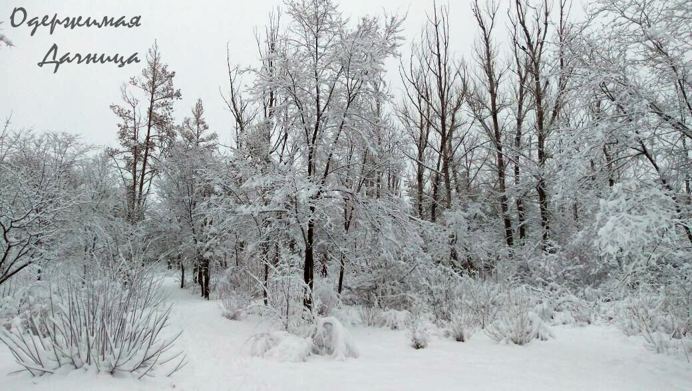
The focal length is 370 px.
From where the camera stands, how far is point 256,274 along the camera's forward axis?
1075 centimetres

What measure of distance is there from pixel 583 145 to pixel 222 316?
8598 millimetres

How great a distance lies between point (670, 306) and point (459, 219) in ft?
20.0

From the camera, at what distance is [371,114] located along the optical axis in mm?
8422

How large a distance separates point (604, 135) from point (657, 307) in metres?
3.65

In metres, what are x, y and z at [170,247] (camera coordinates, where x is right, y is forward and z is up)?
(-7.79, 16.17, -2.28)

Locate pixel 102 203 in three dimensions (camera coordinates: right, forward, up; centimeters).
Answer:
(-965, 1446, -33)

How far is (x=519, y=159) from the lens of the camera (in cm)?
1298

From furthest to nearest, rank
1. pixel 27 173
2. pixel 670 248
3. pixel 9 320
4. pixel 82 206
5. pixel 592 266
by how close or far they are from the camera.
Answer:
1. pixel 82 206
2. pixel 592 266
3. pixel 27 173
4. pixel 9 320
5. pixel 670 248

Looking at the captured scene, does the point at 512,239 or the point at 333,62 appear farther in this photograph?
the point at 512,239

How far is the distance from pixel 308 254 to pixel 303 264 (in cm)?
92

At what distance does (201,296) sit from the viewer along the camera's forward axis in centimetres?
1577

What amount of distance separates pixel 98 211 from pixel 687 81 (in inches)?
673

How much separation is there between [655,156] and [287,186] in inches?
223

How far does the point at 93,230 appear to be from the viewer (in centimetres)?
1285

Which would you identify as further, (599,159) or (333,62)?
(333,62)

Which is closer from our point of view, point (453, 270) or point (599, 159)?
point (599, 159)

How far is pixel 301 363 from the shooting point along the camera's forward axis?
486 centimetres

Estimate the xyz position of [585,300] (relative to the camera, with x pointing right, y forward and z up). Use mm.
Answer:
(5995, 9133, -2619)

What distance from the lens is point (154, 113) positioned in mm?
19516

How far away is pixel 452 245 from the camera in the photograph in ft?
37.8

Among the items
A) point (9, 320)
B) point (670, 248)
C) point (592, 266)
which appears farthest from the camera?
point (592, 266)

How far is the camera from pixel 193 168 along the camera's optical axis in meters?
14.9
